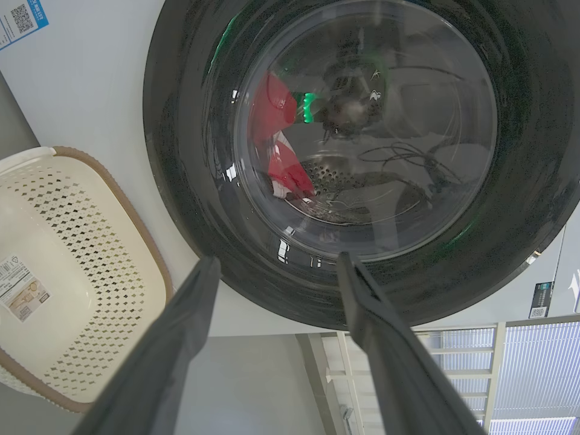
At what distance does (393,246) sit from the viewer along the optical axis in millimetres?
389

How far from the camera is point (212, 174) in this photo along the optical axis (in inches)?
13.31

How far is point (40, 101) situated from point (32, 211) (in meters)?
0.150

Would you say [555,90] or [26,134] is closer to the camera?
[555,90]

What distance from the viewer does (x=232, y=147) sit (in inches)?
13.83

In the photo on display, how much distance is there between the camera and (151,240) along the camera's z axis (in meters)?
0.436

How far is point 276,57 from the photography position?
317mm

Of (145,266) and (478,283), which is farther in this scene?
(145,266)

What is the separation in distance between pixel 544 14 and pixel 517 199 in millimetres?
169

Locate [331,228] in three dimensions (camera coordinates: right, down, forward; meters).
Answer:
(0.060, 0.016, 0.430)

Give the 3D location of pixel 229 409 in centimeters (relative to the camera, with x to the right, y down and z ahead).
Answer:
(-17.3, 55.0, 83.3)

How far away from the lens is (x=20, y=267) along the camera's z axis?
1.224ft

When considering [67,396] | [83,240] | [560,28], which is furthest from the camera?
[83,240]

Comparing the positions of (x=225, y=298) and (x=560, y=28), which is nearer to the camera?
(x=560, y=28)

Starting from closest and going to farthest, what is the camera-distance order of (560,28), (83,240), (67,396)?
(560,28)
(67,396)
(83,240)

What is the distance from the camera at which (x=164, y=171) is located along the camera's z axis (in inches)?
13.32

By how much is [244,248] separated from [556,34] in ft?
1.200

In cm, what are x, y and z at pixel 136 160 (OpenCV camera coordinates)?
(-20.2, -7.5, 38.0)

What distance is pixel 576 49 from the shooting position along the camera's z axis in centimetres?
22.8

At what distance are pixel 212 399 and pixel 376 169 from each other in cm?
72.4

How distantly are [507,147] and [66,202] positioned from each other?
550mm

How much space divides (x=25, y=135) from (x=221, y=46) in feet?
1.122

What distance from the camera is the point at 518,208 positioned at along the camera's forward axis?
1.002 ft
